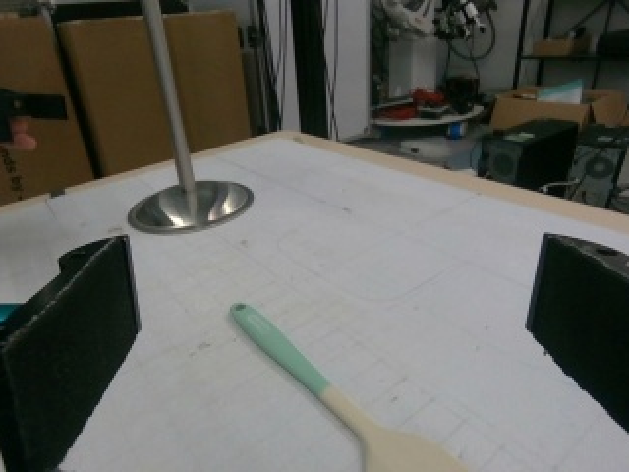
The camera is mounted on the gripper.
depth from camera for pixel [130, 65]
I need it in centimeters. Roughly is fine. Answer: roughly 173 centimeters
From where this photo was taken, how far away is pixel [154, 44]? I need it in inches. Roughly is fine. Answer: roughly 16 inches
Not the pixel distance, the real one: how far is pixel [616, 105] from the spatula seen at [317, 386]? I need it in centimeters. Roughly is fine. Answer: roughly 281 centimeters
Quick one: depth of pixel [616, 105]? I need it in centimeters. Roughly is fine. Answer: roughly 240 centimeters
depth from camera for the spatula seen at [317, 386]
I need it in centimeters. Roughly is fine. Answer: roughly 24 centimeters
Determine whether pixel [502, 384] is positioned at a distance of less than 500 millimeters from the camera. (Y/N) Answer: Y
